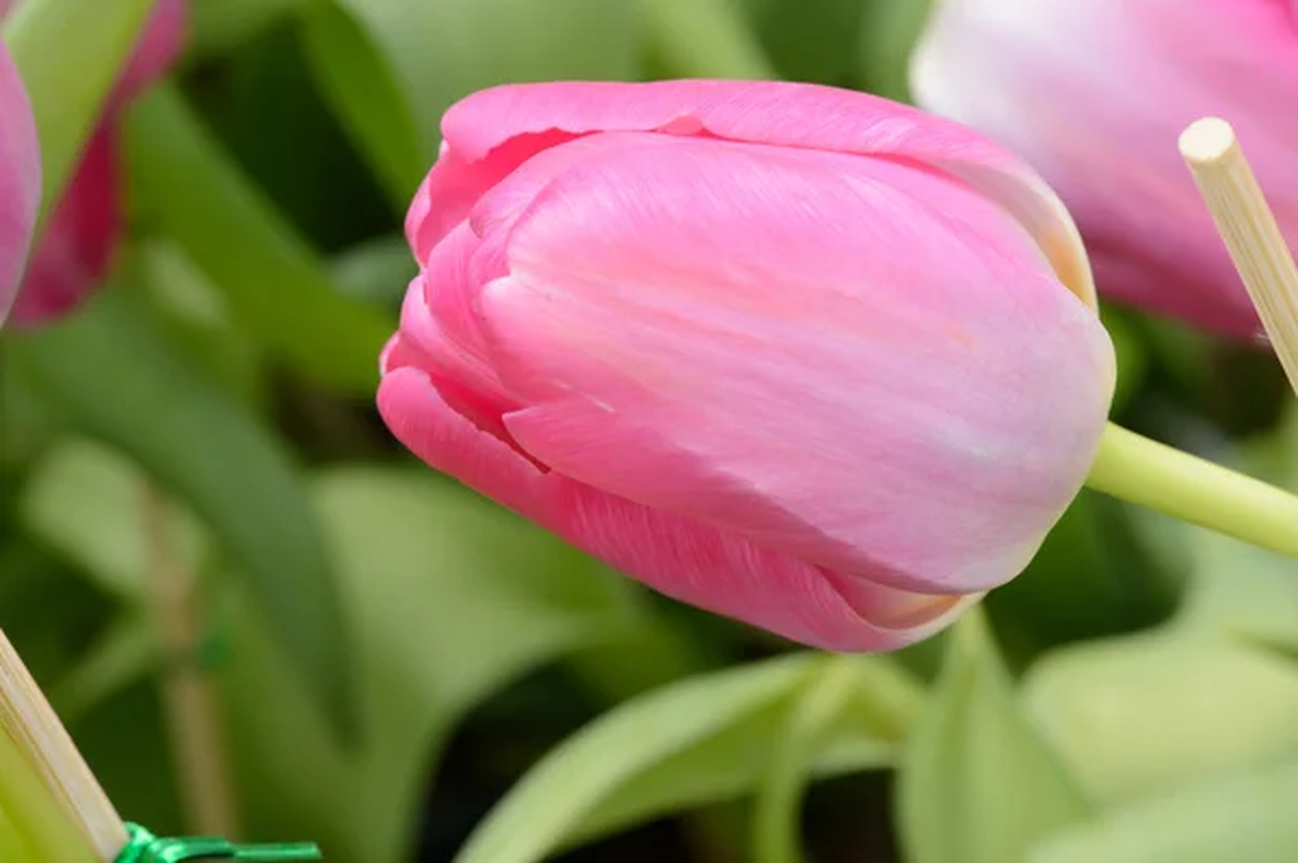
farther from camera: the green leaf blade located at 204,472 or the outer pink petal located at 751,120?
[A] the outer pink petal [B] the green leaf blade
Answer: [B] the green leaf blade
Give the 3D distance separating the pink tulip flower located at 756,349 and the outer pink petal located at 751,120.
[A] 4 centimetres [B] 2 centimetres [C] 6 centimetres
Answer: [B] 2 centimetres
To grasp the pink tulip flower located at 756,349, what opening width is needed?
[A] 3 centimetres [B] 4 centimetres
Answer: [B] 4 centimetres
